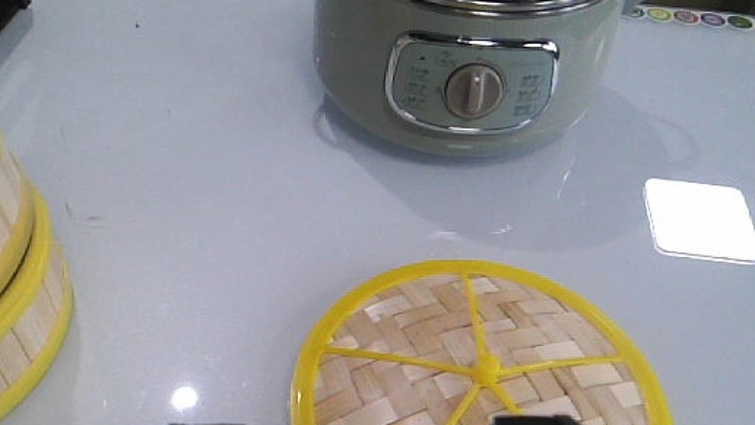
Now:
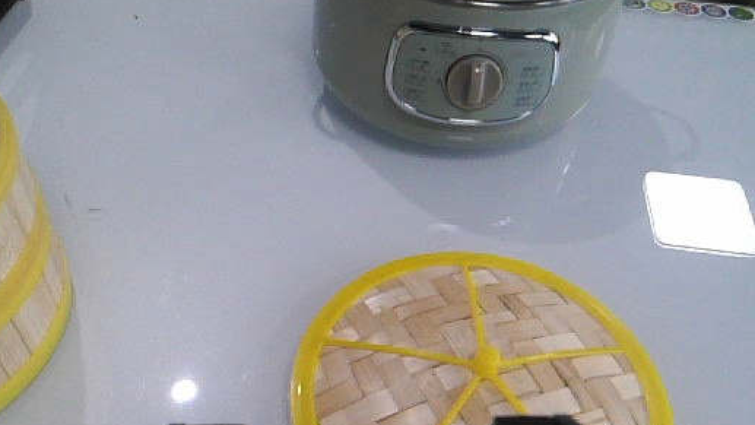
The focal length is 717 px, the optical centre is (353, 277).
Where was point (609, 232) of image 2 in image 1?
[609, 240]
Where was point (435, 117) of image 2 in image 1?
[435, 126]
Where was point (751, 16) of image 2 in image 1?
[750, 25]
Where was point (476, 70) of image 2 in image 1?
[476, 79]
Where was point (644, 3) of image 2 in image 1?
[643, 12]
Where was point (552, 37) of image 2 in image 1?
[551, 46]
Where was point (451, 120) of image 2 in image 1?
[451, 128]
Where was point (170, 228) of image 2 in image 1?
[170, 236]
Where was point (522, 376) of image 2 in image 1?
[521, 384]
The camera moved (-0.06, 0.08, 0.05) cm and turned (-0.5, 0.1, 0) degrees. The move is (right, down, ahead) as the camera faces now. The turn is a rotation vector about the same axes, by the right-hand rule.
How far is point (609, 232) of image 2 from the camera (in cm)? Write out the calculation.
In image 1: (609, 240)
Lens distortion: small
With the camera's turn undone = (609, 240) rotated by (0.5, -0.1, 0) degrees = (608, 234)
Shift in y = 234 - 232 = 2 px, too small to triangulate
Estimated depth ~ 53.0 cm
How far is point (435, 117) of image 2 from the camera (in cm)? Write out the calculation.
In image 1: (435, 126)
Lens distortion: small
With the camera's turn undone = (435, 126) rotated by (0.5, -0.1, 0) degrees = (434, 119)
Shift in y = 119 - 117 = 2 px, too small to triangulate
Estimated depth ~ 52.2 cm
